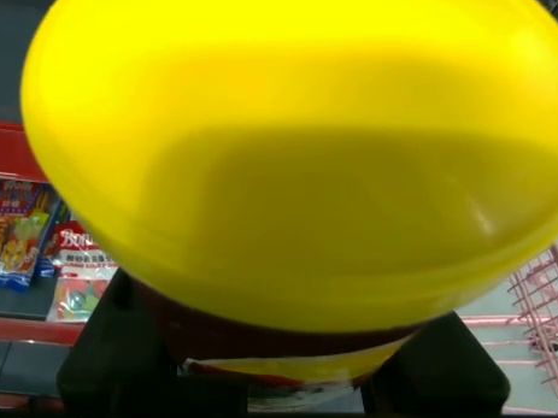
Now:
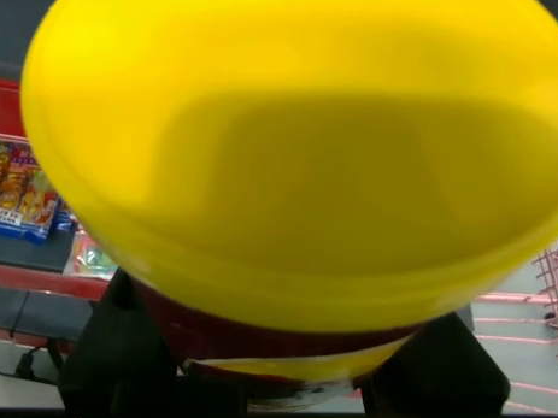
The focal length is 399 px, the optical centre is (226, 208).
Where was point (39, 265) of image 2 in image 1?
[21, 314]
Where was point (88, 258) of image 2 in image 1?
[72, 302]
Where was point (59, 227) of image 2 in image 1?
[42, 273]
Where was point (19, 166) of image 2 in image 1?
[1, 216]
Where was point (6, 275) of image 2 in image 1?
out of view
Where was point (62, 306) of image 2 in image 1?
[44, 361]
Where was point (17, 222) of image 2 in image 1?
out of view
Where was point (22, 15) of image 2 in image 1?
[9, 66]
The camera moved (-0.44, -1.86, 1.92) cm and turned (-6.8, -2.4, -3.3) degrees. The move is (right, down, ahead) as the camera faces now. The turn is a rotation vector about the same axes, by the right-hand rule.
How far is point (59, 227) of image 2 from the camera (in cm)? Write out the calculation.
Same point in image 1: (42, 273)
Lens distortion: small
Corrected for the turn = (42, 273) rotated by (6.8, 2.4, 3.3) degrees = (62, 215)
Parallax in y = 215 - 227 = -12 px
Pixels from centre = 215 - 208 = 7 px
Depth = (focal length × move down - pixels from centre × move ahead) / parallax = (399 × (-1.86) - 7 × 1.92) / (-12) = (-742.14 - 13.44) / (-12) = -755.58 / (-12) = 63.0 cm
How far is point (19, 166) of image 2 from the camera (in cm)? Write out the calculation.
Same point in image 1: (1, 216)
Lens distortion: small
Corrected for the turn = (1, 216) rotated by (6.8, 2.4, 3.3) degrees = (22, 157)
Parallax in y = 157 - 166 = -9 px, too small to triangulate
Depth by eye ≈ 64.9 cm
